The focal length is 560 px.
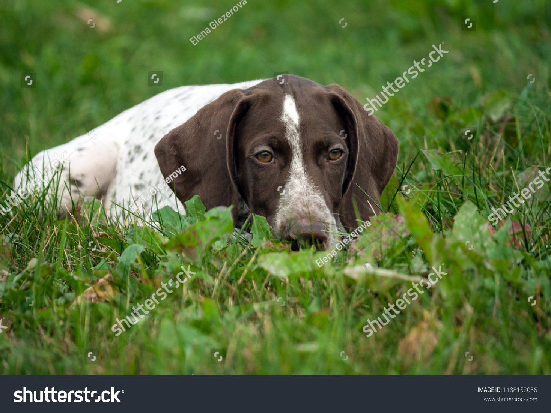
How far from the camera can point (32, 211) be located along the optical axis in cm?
337

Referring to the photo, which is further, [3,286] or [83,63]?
[83,63]

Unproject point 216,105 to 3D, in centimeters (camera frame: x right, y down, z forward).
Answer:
(-36, -62, 341)

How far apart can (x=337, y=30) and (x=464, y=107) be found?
5.65m

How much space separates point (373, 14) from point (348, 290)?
865 centimetres

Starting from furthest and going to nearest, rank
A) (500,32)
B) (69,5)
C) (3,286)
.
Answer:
(69,5) → (500,32) → (3,286)

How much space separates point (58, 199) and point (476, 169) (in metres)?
2.92

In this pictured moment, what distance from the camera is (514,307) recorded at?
7.35ft

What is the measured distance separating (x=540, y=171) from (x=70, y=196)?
2.85 metres

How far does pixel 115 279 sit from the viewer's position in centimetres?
262

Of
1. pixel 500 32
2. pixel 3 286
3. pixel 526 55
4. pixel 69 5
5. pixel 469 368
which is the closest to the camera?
pixel 469 368

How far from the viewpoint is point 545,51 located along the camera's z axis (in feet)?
21.4

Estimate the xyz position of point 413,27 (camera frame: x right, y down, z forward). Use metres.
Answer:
(2.24, -2.89, 8.99)

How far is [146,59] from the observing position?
8.65 m

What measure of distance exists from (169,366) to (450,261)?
3.94 feet

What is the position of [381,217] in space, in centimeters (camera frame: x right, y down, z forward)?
(53, 5, 276)

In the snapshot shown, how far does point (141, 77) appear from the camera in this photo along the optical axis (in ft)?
25.7

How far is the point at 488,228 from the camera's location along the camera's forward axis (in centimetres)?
265

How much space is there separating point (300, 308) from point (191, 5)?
10.1 metres

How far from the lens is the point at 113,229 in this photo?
3216 millimetres

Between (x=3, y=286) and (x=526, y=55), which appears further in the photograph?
(x=526, y=55)

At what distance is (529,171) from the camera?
347 cm
